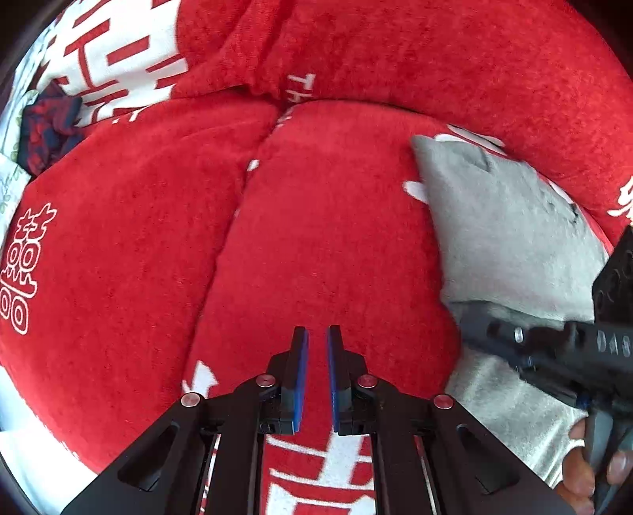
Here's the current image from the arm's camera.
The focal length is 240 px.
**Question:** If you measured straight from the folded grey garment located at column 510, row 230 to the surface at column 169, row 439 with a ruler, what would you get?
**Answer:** 25.9 cm

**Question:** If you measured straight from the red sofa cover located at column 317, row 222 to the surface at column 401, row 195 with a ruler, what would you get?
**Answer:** 8.0 cm

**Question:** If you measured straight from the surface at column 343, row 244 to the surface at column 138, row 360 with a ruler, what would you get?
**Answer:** 20.1 cm

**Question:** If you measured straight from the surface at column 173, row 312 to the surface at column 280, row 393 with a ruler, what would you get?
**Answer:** 14.4 cm

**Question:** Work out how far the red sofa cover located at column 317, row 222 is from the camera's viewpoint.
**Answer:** 19.2 cm

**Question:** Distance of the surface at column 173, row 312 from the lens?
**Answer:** 17.6 cm

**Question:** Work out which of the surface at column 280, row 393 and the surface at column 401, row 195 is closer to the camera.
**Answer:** the surface at column 280, row 393

